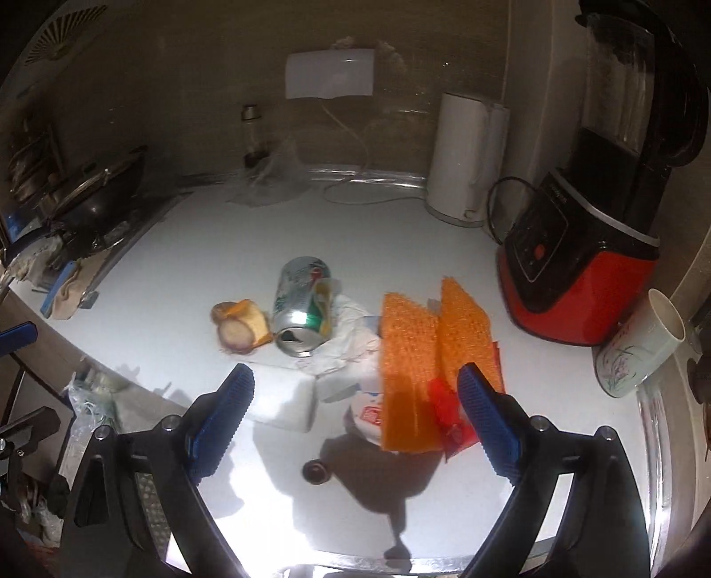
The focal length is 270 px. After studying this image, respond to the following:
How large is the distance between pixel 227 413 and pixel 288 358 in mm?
221

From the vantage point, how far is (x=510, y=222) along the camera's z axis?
44.3cm

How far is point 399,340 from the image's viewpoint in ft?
0.710

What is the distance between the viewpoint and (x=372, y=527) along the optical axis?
0.174m

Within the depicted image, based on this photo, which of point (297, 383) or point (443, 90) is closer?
point (297, 383)

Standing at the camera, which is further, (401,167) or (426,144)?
(401,167)

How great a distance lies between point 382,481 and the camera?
8.13 inches

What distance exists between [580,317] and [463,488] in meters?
0.247

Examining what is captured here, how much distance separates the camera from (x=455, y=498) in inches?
7.42

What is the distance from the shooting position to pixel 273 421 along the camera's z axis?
247 mm

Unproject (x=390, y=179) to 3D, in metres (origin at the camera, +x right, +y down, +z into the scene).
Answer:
(0.084, -0.269, 0.612)

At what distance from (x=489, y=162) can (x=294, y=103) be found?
43.7 cm

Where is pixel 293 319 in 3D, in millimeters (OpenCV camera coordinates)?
(-61, 27, 267)

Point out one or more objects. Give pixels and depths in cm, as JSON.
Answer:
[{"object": "can", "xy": [302, 306], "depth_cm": 27.2}, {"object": "white block", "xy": [284, 400], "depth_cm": 26.4}]

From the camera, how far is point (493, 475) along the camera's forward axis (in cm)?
19.9

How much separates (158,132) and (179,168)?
14.9 centimetres

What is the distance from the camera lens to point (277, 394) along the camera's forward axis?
10.57 inches

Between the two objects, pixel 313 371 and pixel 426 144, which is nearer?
pixel 313 371
